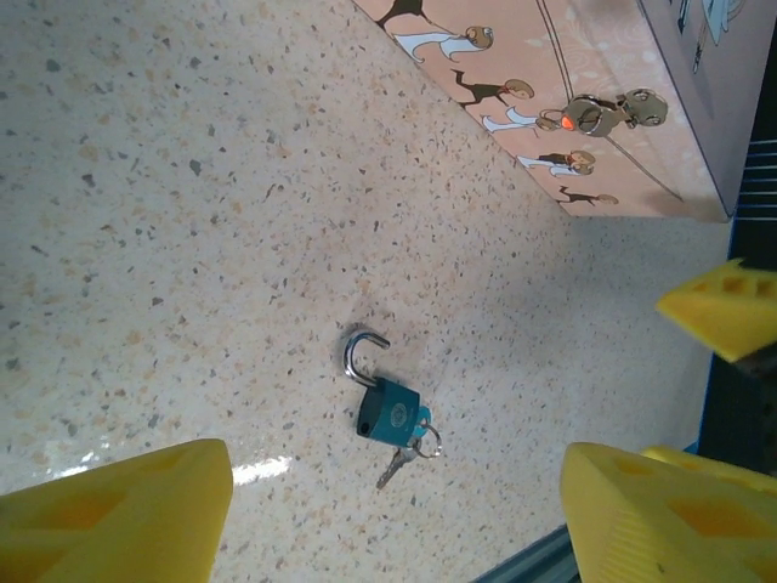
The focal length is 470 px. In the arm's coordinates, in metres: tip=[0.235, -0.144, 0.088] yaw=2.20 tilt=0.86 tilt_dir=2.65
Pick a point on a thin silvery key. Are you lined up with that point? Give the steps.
Thin silvery key: pixel (395, 464)
Going straight down, the gripper lands at: (215, 376)
Offset right in the image ~ 0.080 m
Offset up in the image ~ -0.060 m
Image right, in the arm's axes = (cos(yaw), sin(yaw)) = (cos(2.20), sin(2.20)) = (-0.589, 0.808)
Image up, in the arm's axes = (-sin(yaw), cos(yaw)) = (-0.808, -0.589)
Move = offset right * image right + offset up * image up = 0.080 * (-0.589, 0.808) + (-0.060) * (-0.808, -0.589) = (0.001, 0.100) m
Goal = tip + move = (0.235, -0.144) + (0.001, 0.100) = (0.236, -0.044) m
Length of the move = sqrt(0.001**2 + 0.100**2) = 0.100 m
Lined up (within 0.02 m)? 0.100 >= 0.02, so no
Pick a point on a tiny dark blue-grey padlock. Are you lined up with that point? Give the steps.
Tiny dark blue-grey padlock: pixel (389, 411)
Going straight down, the gripper lands at: (215, 376)
Offset right in the image ~ 0.066 m
Offset up in the image ~ -0.027 m
Image right, in the arm's axes = (cos(yaw), sin(yaw)) = (cos(2.20), sin(2.20)) = (-0.589, 0.808)
Image up, in the arm's axes = (-sin(yaw), cos(yaw)) = (-0.808, -0.589)
Move = offset right * image right + offset up * image up = 0.066 * (-0.589, 0.808) + (-0.027) * (-0.808, -0.589) = (-0.017, 0.069) m
Goal = tip + move = (0.235, -0.144) + (-0.017, 0.069) = (0.218, -0.075) m
Length of the move = sqrt((-0.017)**2 + 0.069**2) = 0.071 m
Lined up (within 0.02 m)? 0.071 >= 0.02, so no
